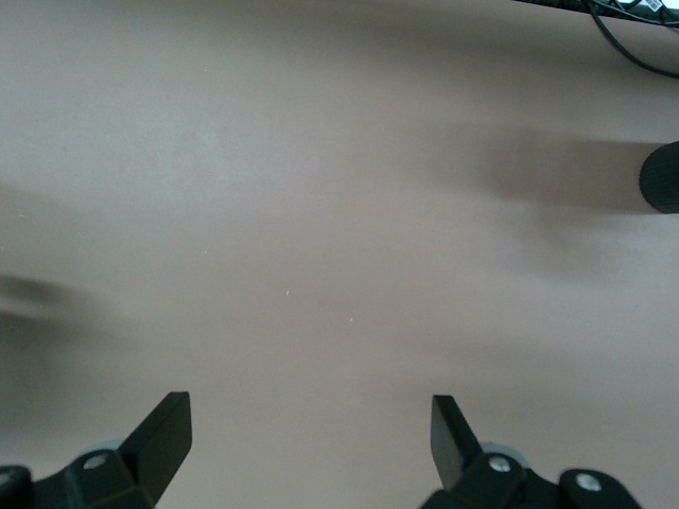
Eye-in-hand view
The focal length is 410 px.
**Pixel (157,283) — depth, in centimeters?**
59.1 cm.

**Pixel (55,464) — depth, in centimeters?**
61.6 cm.

**Pixel (659,476) — depth, in centimeters?**
57.7 cm.

**Pixel (441,70) — depth, in centimeters?**
55.5 cm.

**Pixel (410,332) — depth, in centimeters?**
57.9 cm.

**Pixel (425,293) — depth, in centimeters?**
57.5 cm.

**camera to pixel (295,256) distance pls
[centimeters]**
58.0 cm.

**How far are pixel (157,283) and pixel (441,70) from each other, in centimeters?**
49.9 cm.

